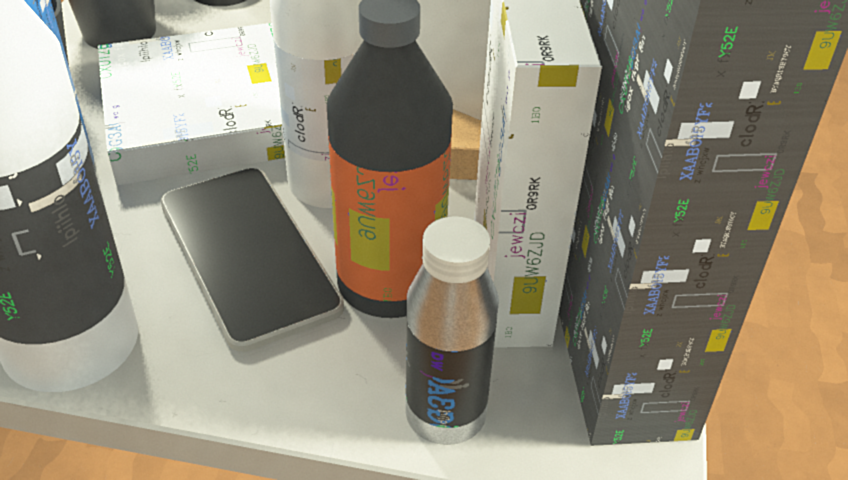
The width of the bottle at (450,333) is 0.042 m.
The width of the phone is 0.072 m.
Between the bottle at (450,333) and the phone at (250,259), the distance is 0.191 m.
